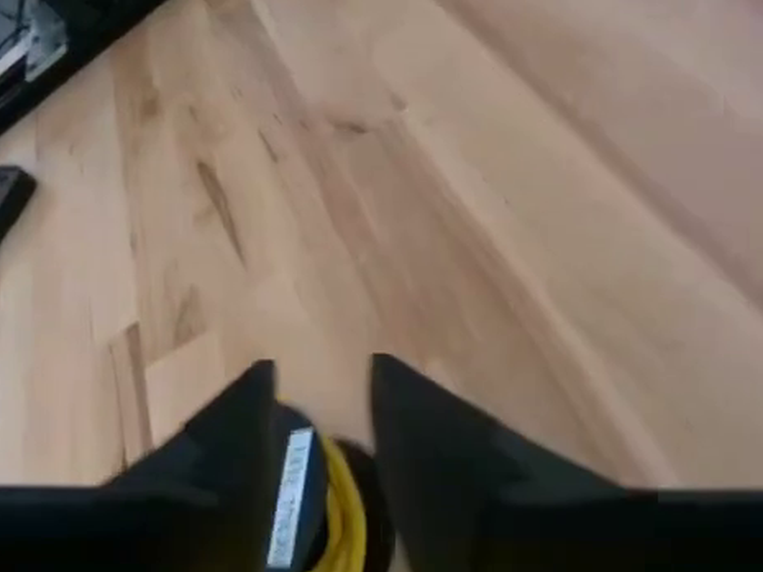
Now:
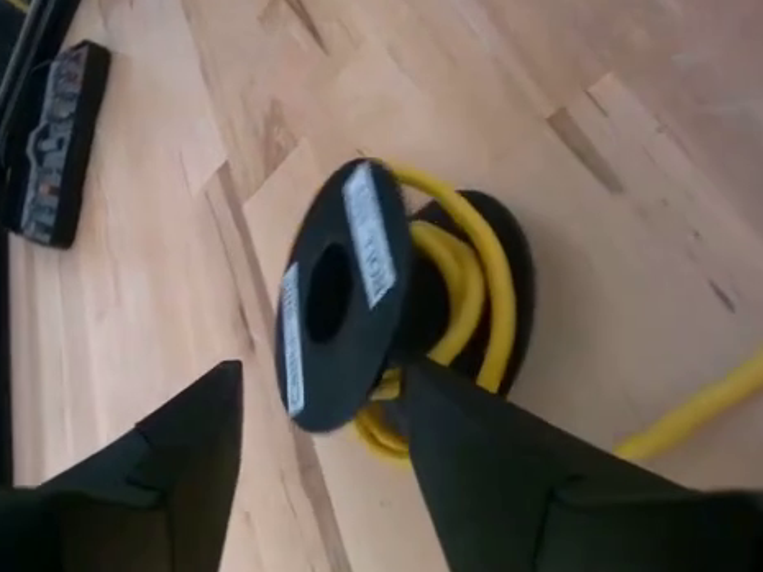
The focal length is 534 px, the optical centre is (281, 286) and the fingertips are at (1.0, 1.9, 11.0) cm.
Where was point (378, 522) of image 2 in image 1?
out of view
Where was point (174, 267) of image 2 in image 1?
[58, 404]
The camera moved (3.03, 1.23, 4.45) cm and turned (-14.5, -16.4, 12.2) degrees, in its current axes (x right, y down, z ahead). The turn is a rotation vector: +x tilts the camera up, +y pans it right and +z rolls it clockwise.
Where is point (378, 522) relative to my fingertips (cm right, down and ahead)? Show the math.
Same point in image 1: out of view, so can't triangulate
Depth ≈ 16.1 cm
Right of the camera = (x − centre x) × depth ÷ focal length = (378 − 281) × 16.1 ÷ 534 = 2.9 cm
Down from the camera = (y − centre y) × depth ÷ focal length = (522 − 286) × 16.1 ÷ 534 = 7.1 cm
From the fingertips = (right, down, depth) − fingertips = (2.9, 7.1, 16.1) − (1.0, 1.9, 11.0) = (1.9, 5.2, 5.1) cm
Between the fingers? no
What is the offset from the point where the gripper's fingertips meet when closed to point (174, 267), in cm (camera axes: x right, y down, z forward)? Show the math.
Same point in image 1: (58, 404)
Lens distortion: small
With the camera's turn undone = (58, 404) rotated by (14.5, 16.4, -12.2) degrees = (239, 289)
Shift in x = 239 − 174 = 65 px
Pixels from centre = 239 − 281 = -42 px
Depth = (focal length × move right − pixels from centre × move ahead) ÷ shift = (534 × 3.03 − (-42) × 4.45) ÷ 65 = (1618.02 − (-186.9)) ÷ 65 = 1804.92 ÷ 65 = 27.8 cm
Right of the camera = (x − centre x) × depth ÷ focal length = (174 − 281) × 27.8 ÷ 534 = -5.6 cm
Down from the camera = (y − centre y) × depth ÷ focal length = (267 − 286) × 27.8 ÷ 534 = -1.0 cm
From the fingertips = (right, down, depth) − fingertips = (-5.6, -1.0, 27.8) − (1.0, 1.9, 11.0) = (-6.6, -2.9, 16.8) cm
Between the fingers? no
